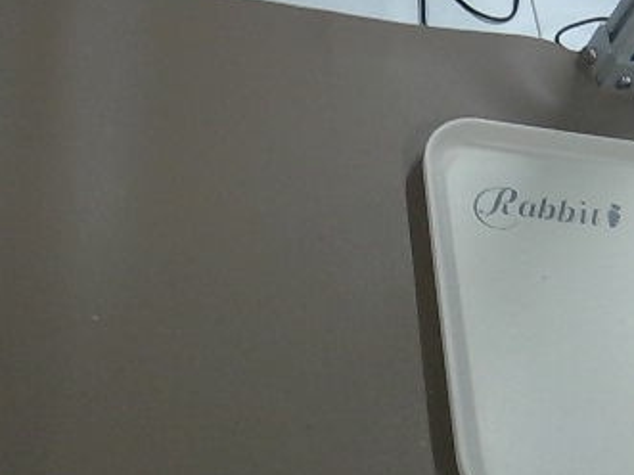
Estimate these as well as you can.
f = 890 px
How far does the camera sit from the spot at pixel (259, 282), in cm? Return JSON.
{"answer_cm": 41.8}
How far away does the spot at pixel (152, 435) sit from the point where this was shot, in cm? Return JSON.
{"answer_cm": 37.3}
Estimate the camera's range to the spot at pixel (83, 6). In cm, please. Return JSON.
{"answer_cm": 49.6}
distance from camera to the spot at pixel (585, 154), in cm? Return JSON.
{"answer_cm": 49.0}
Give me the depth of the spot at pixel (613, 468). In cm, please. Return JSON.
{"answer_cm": 39.0}
